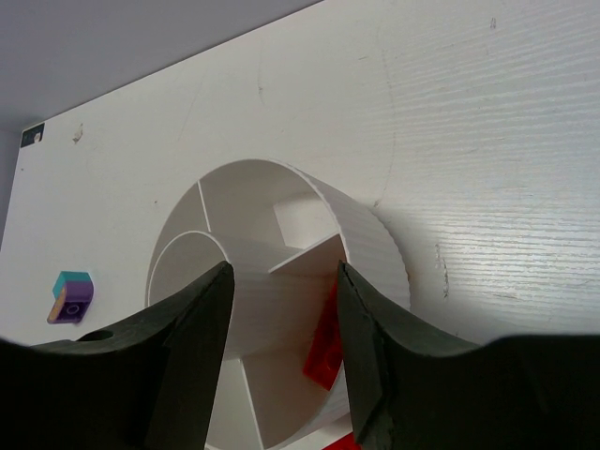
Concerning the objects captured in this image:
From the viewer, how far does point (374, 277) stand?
0.165m

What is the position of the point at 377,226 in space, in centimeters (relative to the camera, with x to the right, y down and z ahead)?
(4.2, -0.2, 20.2)

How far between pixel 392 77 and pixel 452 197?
100 mm

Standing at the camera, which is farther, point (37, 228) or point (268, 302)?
point (37, 228)

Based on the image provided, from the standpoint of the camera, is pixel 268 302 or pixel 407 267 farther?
pixel 407 267

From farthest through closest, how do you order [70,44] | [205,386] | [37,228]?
[37,228] → [70,44] → [205,386]

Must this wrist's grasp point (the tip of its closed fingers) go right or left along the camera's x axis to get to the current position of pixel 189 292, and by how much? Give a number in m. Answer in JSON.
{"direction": "left", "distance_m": 0.027}

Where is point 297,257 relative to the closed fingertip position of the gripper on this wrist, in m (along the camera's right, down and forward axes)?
(0.005, -0.005, 0.015)

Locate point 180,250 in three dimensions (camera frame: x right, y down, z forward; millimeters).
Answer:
(-61, 10, 187)

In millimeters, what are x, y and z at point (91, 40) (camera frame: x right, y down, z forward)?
(-235, -213, 407)

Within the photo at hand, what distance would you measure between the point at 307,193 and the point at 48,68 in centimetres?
44.9

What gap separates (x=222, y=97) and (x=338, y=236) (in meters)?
0.268

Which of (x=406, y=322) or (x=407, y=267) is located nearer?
(x=406, y=322)

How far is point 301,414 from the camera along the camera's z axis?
18.3 centimetres

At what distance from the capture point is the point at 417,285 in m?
0.227

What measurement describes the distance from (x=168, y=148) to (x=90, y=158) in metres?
0.195

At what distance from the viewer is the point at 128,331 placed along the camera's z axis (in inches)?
3.13

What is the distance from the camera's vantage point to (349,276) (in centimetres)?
12.9

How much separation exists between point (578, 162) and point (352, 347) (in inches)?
6.61

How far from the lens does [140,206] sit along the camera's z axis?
0.429 metres

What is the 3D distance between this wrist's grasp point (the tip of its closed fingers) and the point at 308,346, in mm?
77

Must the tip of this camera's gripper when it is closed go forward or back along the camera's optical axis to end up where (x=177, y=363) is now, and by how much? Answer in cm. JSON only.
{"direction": "back", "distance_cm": 6.7}

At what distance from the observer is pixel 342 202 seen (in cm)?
18.4

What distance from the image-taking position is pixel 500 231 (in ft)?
0.673

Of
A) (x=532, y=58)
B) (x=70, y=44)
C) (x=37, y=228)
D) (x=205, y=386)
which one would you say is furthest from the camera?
(x=37, y=228)

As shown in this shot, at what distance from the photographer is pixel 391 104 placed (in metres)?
0.258

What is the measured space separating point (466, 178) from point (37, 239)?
2.162 ft
